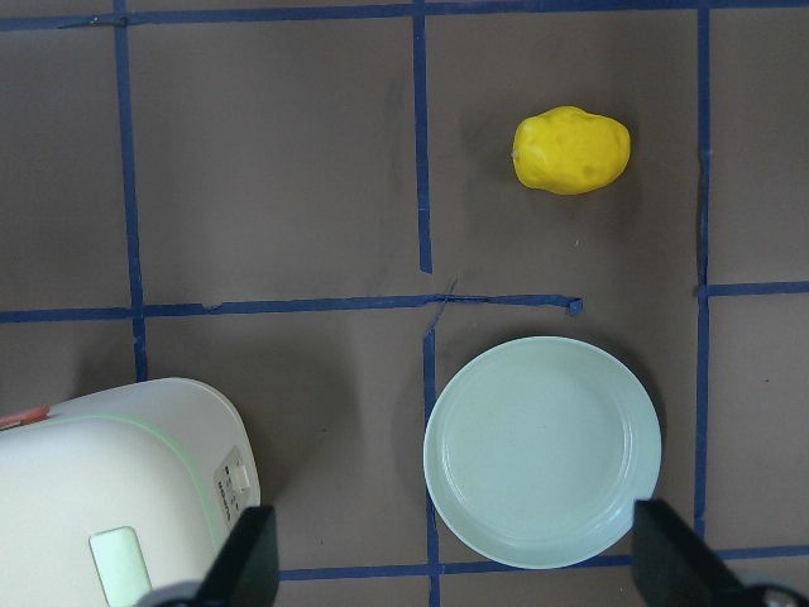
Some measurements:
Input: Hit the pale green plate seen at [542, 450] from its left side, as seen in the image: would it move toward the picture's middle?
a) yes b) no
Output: b) no
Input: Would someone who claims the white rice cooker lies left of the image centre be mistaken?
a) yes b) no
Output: b) no
